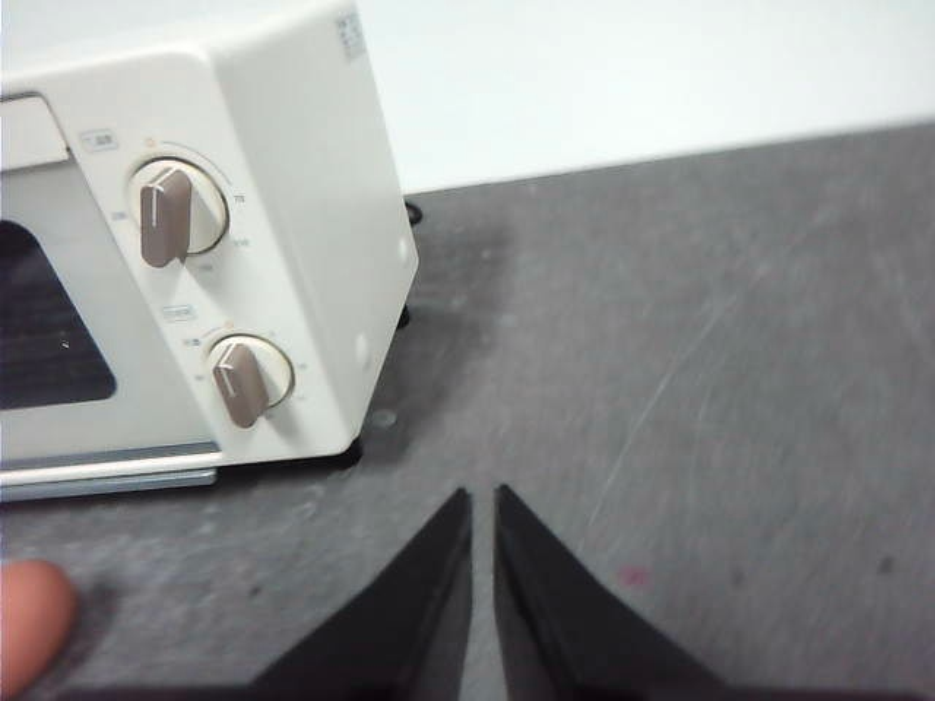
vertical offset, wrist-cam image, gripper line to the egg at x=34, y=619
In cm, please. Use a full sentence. Relative to where the jaws point in the wrist view, the egg at x=34, y=619 is 11.8 cm down.
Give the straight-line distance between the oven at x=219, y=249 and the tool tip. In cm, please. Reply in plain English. Straight-line range from the fingertips to the oven at x=219, y=249: 17.7 cm.
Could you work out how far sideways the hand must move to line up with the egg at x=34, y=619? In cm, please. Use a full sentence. The TCP must translate sideways to align with the egg at x=34, y=619, by 17.3 cm left.
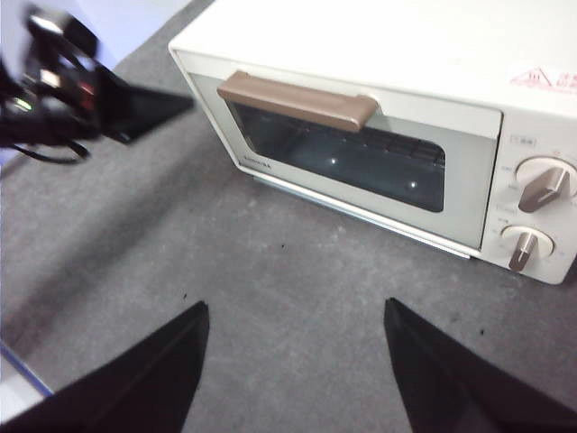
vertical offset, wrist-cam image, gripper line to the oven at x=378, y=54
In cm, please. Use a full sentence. Relative to where the jaws point in the wrist view, the oven at x=378, y=54 is 7.4 cm up.
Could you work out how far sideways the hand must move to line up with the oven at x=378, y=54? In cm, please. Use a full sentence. The TCP must translate sideways to align with the oven at x=378, y=54, by 5.6 cm right.
